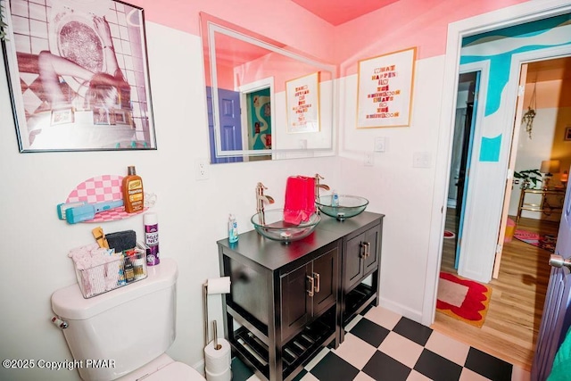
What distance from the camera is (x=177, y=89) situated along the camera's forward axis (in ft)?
4.01

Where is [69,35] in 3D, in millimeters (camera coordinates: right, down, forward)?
(-802, -576, 933)

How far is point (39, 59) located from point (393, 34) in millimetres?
1962

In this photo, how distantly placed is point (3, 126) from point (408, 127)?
2.08 meters

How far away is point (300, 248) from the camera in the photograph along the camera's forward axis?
1372mm

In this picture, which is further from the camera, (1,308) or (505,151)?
(505,151)

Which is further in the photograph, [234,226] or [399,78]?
[399,78]

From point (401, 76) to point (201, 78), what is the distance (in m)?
1.37

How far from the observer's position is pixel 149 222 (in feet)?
3.71

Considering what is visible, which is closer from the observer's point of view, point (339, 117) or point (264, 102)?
point (264, 102)

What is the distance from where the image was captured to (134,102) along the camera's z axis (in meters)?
1.10

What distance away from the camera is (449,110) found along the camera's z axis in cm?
164

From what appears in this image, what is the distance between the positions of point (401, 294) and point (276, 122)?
1659mm

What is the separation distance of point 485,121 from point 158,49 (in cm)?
276

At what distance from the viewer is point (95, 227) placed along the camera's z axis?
104 cm

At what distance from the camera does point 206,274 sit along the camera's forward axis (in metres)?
1.44

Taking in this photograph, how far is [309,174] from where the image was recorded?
200 centimetres

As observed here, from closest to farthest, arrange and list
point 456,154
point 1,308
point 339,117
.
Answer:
point 1,308
point 339,117
point 456,154

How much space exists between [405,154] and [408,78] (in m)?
0.53

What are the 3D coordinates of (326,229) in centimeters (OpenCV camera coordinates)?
(27, 26, 166)

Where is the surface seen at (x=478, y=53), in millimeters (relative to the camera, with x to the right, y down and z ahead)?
(1823, -1289, 2375)

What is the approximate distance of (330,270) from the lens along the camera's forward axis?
59.6 inches

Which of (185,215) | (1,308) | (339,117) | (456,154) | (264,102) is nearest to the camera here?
(1,308)
